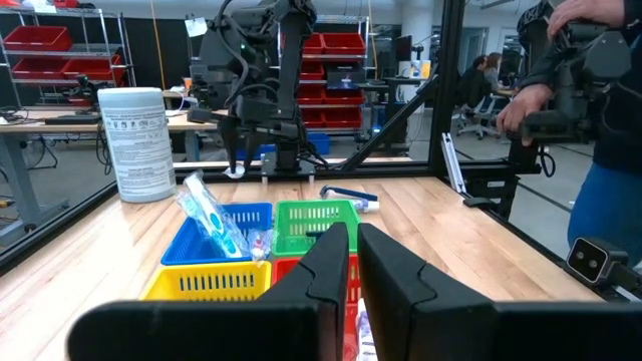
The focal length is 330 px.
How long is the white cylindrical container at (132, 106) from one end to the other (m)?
About 0.209 m
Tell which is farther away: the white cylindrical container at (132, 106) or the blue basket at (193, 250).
The white cylindrical container
